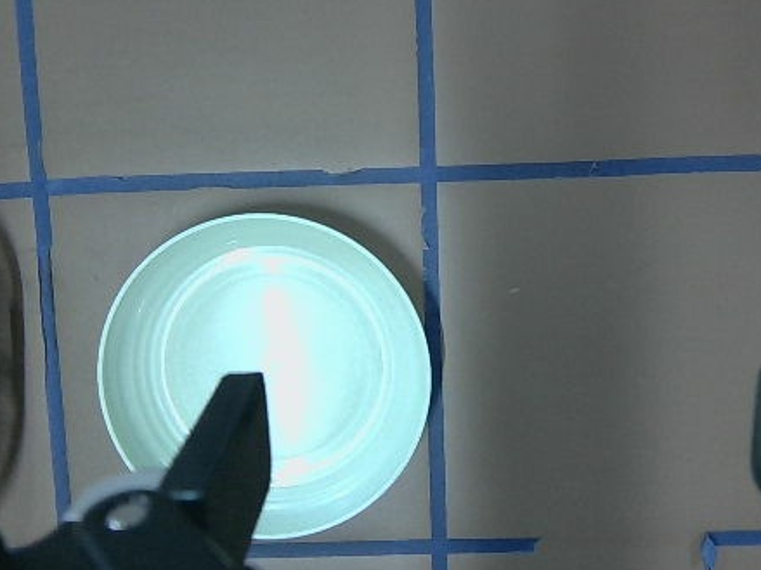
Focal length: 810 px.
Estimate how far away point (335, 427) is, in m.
0.50
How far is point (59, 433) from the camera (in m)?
0.51
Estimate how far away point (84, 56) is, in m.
0.48
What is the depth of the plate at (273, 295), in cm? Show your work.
Real size ≈ 19.7 cm
Edges: (122, 287), (413, 448)
Size in pixels = sqrt((413 - 122)^2 + (448 - 287)^2) = 333 px
Depth = focal length * real size / size in pixels = 810 * 19.7 / 333 = 47.9 cm
